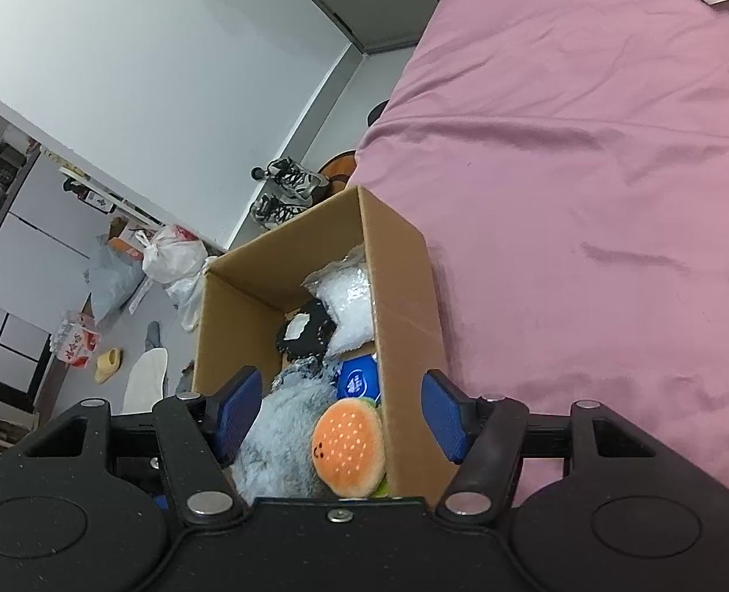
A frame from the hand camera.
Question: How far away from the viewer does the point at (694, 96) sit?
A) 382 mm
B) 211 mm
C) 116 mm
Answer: B

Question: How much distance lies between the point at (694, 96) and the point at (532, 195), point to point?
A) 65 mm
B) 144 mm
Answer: B

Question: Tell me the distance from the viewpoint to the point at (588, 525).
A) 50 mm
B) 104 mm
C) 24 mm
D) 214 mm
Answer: A

